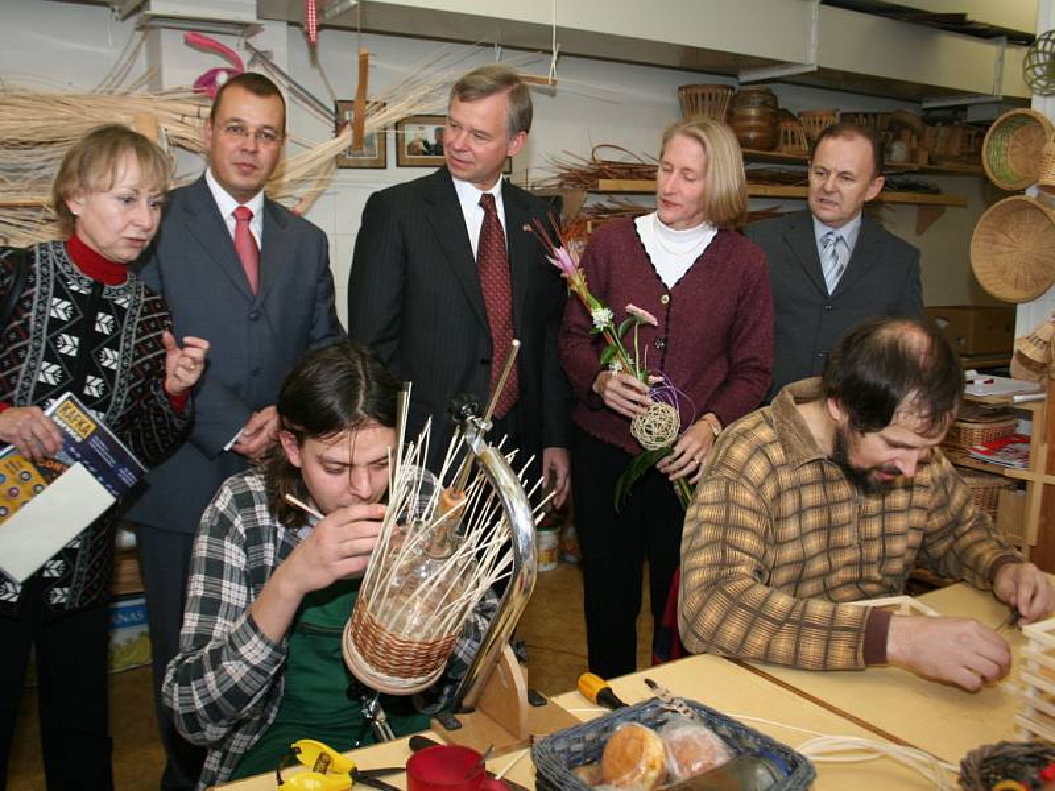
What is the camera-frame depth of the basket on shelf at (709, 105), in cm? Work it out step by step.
Edges: (677, 91), (733, 96)
Real size across the view ≈ 28.3 cm
Size in pixels = √((733 - 677)² + (96 - 91)²) = 56 px
Focal length ≈ 960 px
Depth = focal length × real size / size in pixels = 960 × 28.3 / 56 = 485.1 cm
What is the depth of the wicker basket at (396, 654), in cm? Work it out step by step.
Edges: (343, 632), (445, 669)
Real size across the view ≈ 13.8 cm
Size in pixels = √((445 - 343)² + (669 - 632)²) = 109 px
Depth = focal length × real size / size in pixels = 960 × 13.8 / 109 = 121.5 cm
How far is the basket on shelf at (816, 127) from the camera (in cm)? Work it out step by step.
Edges: (799, 119), (839, 119)
Real size across the view ≈ 21.6 cm
Size in pixels = 839 - 799 = 40 px
Depth = focal length × real size / size in pixels = 960 × 21.6 / 40 = 518.4 cm
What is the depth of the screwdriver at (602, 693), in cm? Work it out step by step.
Edges: (580, 675), (626, 706)
Real size across the view ≈ 8.5 cm
Size in pixels = √((626 - 580)² + (706 - 675)²) = 55 px
Depth = focal length × real size / size in pixels = 960 × 8.5 / 55 = 148.4 cm
